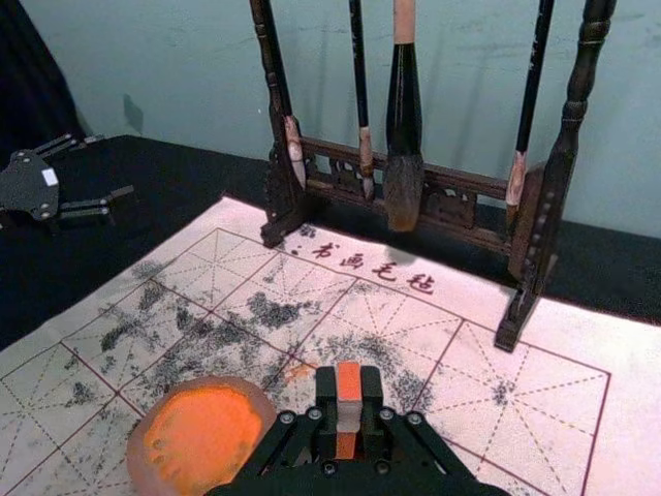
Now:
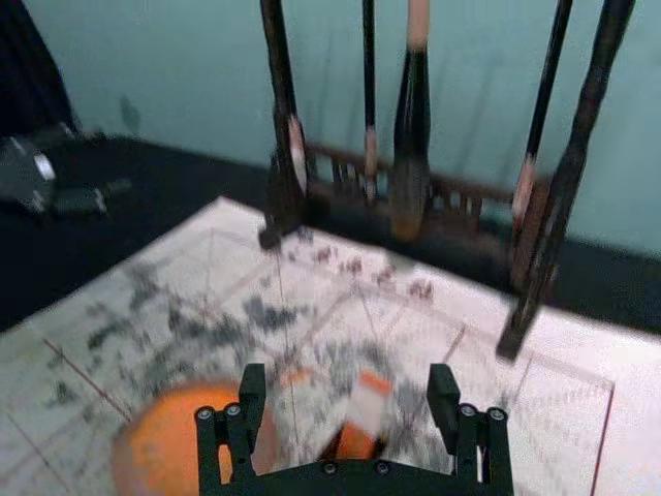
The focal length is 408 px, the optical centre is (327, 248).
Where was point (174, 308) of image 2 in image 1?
[181, 307]
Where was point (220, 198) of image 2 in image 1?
[222, 196]
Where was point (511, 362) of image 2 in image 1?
[510, 351]
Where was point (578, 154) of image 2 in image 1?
[570, 143]
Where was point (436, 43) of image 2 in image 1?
[429, 34]
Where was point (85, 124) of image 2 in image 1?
[90, 124]
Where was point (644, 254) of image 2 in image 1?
[645, 239]
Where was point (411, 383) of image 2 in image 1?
[411, 377]
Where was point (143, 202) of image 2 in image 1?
[148, 202]
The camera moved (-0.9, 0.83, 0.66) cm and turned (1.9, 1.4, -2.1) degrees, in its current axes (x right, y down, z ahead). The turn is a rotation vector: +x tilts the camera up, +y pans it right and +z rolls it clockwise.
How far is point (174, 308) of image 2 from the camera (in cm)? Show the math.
Same point in image 1: (181, 307)
Lens distortion: small
Corrected for the turn = (181, 307) rotated by (-1.9, -1.4, 2.1) degrees = (167, 316)
Shift in y = 316 - 308 = 8 px, too small to triangulate
Depth by eye: about 37.0 cm
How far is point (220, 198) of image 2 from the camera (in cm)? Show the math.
Same point in image 1: (222, 196)
Lens distortion: small
Corrected for the turn = (222, 196) rotated by (-1.9, -1.4, 2.1) degrees = (213, 205)
Shift in x = 213 - 220 = -7 px, too small to triangulate
Depth by eye: about 53.2 cm
